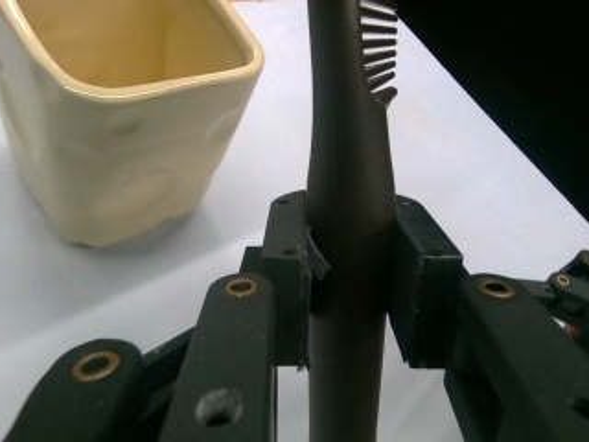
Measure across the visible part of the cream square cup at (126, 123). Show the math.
Physical size ≈ 9.9 cm
Edge pixels: (4, 123), (238, 123)
Apparent size = 238 - 4 = 234 px
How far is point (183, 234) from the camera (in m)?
0.23
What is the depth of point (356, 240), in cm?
8.8
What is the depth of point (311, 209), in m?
0.09
